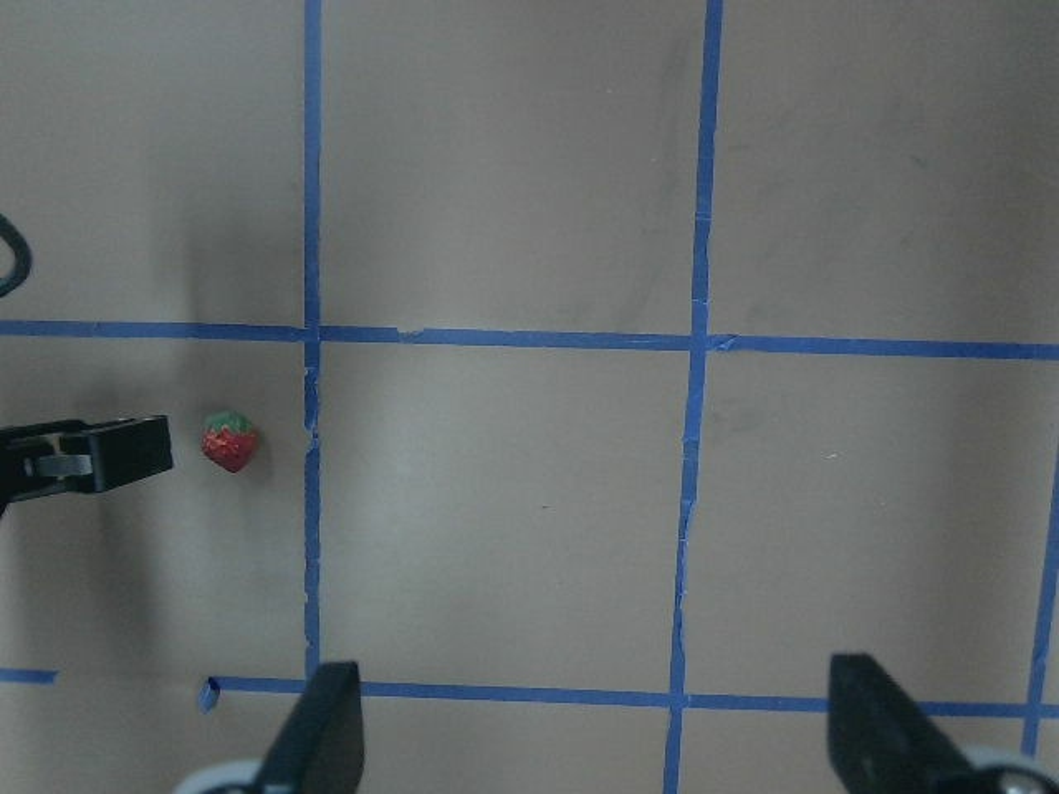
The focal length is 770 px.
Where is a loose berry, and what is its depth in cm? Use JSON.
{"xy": [232, 440], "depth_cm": 46.5}
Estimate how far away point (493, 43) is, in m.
0.459
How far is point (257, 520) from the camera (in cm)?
50.0
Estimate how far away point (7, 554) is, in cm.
50.8
